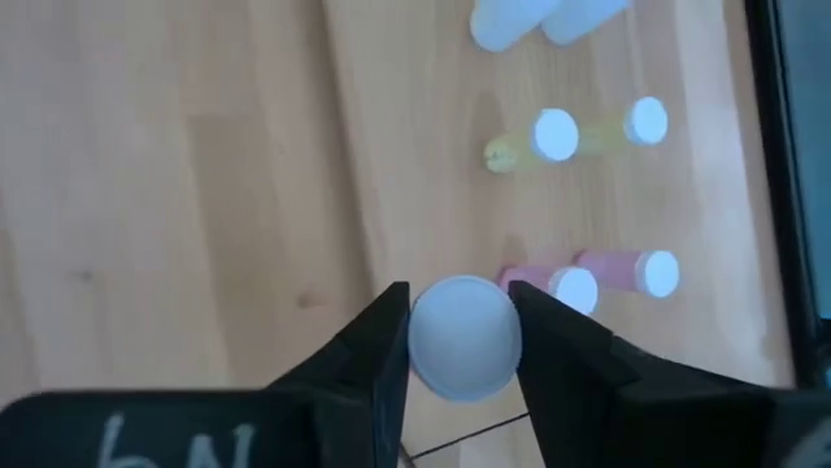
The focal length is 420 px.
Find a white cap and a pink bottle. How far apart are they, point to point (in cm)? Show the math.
White cap: pixel (465, 336), depth ≈ 9.3 cm
Pink bottle: pixel (630, 271), depth ≈ 24.5 cm
Gap across the image ≈ 11.4 cm
Depth gap = 24.5 − 9.3 = 15.2 cm
Total distance = √(gap across the image² + depth gap²) = √(11.4² + 15.2²) = 19.0 cm
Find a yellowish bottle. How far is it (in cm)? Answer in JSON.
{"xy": [538, 144], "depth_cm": 21.3}
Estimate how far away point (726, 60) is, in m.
0.417
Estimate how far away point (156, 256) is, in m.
0.247
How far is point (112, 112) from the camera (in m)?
0.242
